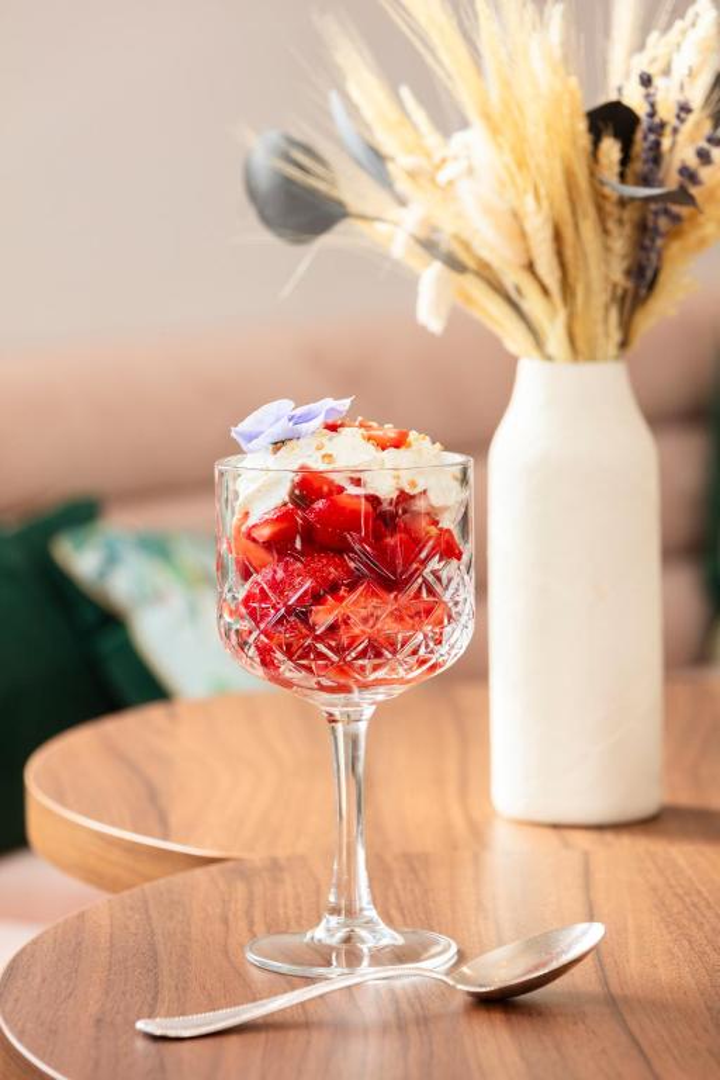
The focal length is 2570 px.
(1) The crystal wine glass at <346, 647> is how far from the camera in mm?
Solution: 948 millimetres.
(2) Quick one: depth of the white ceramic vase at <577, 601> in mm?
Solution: 1155 millimetres.
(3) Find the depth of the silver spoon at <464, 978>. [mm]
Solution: 927 millimetres.
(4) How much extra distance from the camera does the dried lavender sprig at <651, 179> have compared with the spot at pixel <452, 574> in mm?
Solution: 157 millimetres.
